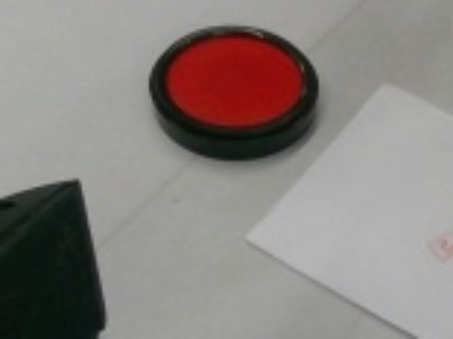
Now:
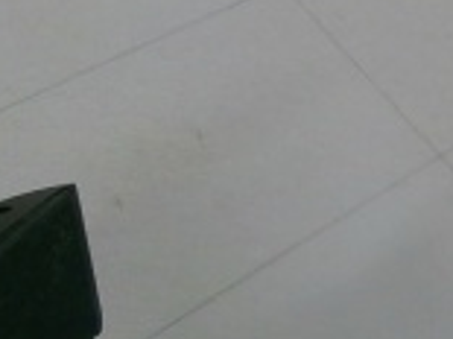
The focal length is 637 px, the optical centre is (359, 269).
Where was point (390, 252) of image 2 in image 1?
out of view
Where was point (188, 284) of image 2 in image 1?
out of view
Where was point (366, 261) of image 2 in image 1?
out of view
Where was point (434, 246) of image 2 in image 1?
out of view
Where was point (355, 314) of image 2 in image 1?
out of view
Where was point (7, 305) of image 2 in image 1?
on the gripper
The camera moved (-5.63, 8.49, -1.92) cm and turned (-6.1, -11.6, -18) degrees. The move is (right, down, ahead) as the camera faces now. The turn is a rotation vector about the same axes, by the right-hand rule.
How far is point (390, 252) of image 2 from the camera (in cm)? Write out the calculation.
Same point in image 1: out of view, so can't triangulate
Depth ≈ 19.3 cm
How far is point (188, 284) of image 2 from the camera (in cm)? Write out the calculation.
Same point in image 1: out of view, so can't triangulate
Depth ≈ 18.2 cm
